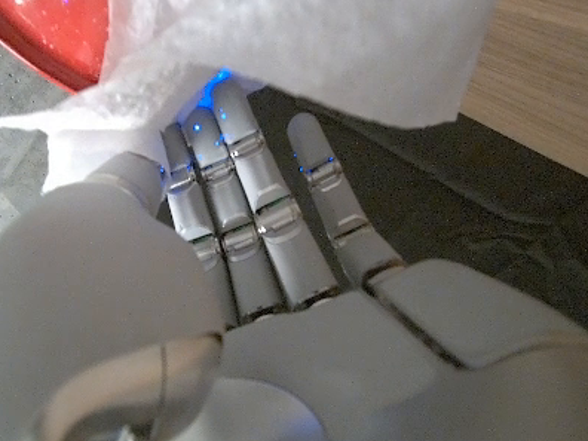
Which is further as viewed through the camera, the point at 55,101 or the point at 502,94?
the point at 55,101

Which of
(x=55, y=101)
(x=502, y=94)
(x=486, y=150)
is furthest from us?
(x=55, y=101)

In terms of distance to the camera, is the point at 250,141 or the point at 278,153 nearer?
the point at 250,141

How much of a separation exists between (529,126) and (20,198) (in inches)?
42.11

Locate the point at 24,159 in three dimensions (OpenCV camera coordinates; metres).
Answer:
(-0.711, -0.152, 0.743)

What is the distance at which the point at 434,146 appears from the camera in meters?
0.478

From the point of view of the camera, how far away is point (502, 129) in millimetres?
446

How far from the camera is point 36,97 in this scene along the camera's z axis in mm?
688

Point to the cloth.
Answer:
(343, 27)

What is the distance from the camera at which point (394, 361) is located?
2.48 inches

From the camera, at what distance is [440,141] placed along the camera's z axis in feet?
1.567

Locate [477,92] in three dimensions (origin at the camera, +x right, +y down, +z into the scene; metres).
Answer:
(0.194, -0.129, 0.427)

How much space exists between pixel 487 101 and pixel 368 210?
0.531 ft

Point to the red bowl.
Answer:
[37, 12]

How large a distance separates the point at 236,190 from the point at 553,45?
1.029 ft

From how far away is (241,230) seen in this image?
0.368ft

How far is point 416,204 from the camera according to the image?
45.8 centimetres

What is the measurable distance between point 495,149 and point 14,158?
0.990 m

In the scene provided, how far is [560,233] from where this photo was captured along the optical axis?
1.290ft
